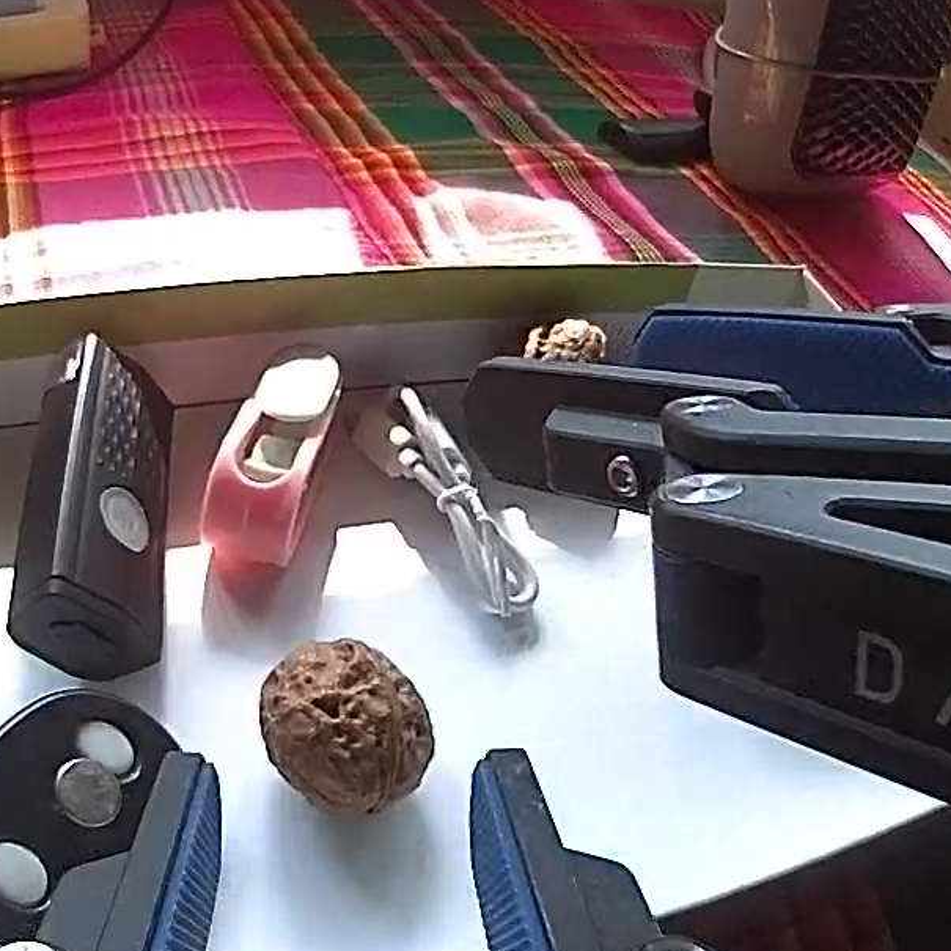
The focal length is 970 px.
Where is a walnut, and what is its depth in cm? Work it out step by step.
Pixel: (345, 725)
Opposite edges: (280, 662), (409, 791)
Apparent size = √((409 - 280)² + (791 - 662)²) = 182 px
Physical size ≈ 2.9 cm
Depth = focal length × physical size / apparent size = 970 × 2.9 / 182 = 15.5 cm
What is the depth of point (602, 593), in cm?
20.1
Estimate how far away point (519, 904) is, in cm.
8.8
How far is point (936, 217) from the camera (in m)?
0.37
